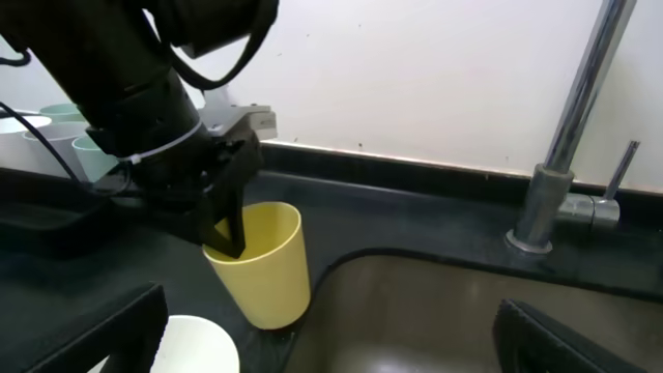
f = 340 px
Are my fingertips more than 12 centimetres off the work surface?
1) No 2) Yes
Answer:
2
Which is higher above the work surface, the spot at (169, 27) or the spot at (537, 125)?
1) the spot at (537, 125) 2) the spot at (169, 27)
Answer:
2
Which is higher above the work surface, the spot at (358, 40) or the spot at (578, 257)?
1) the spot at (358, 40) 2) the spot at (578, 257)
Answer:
1
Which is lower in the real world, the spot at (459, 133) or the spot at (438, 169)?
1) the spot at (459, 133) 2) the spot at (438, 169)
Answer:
2
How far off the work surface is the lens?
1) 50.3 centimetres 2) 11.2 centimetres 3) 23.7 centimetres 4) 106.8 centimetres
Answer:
3
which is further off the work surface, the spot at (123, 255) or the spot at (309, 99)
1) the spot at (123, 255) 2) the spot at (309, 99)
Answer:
2
